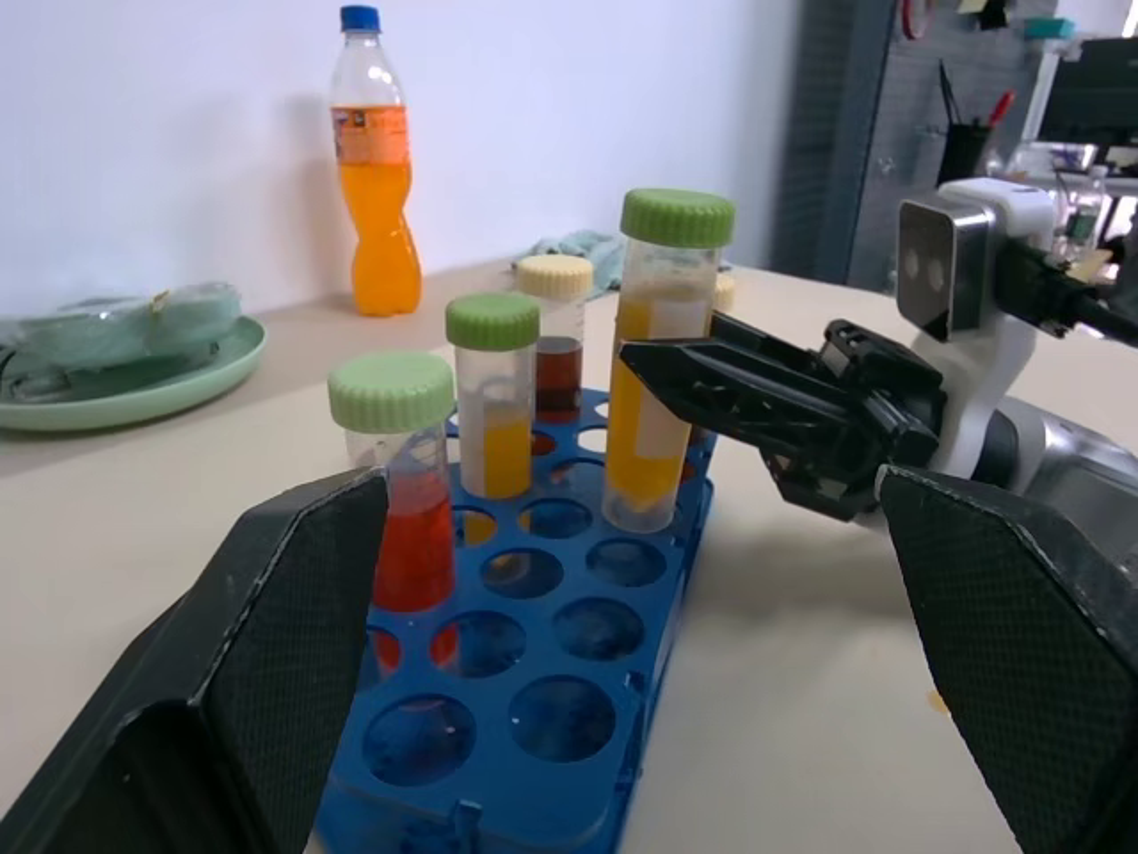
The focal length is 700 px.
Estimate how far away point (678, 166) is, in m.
0.987
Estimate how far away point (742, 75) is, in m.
1.031
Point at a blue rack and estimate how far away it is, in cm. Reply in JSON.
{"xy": [504, 748], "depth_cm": 16.3}
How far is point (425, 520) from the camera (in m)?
0.202
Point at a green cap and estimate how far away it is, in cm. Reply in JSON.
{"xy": [665, 217], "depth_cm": 20.3}
